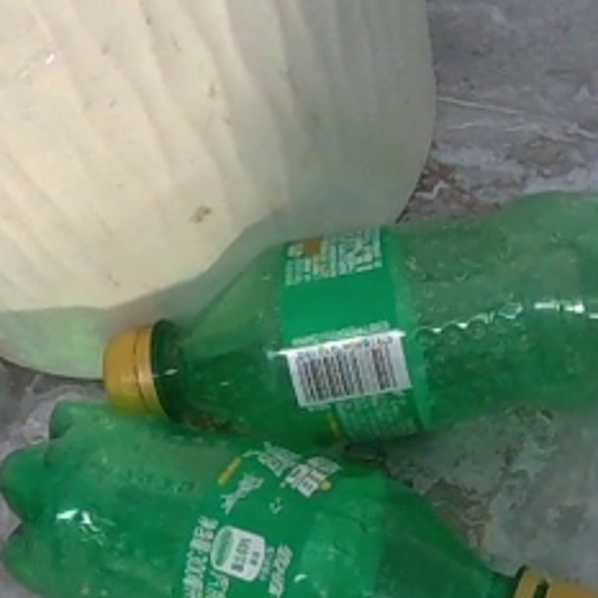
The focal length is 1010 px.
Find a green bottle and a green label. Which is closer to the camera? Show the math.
Green bottle: pixel (301, 571), depth ≈ 23.3 cm
Green label: pixel (347, 304), depth ≈ 26.9 cm
Compare the depths: 23.3 < 26.9
Answer: green bottle
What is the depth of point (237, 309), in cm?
28.7
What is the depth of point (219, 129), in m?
0.263
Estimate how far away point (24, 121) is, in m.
0.241
